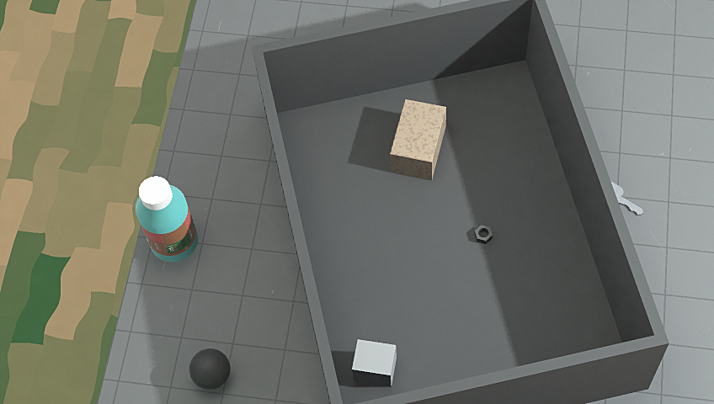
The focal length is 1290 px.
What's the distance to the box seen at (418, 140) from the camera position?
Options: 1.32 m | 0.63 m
1.32 m
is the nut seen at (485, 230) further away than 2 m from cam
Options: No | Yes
No
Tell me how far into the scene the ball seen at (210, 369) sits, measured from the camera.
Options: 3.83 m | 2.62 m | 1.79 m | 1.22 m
1.22 m
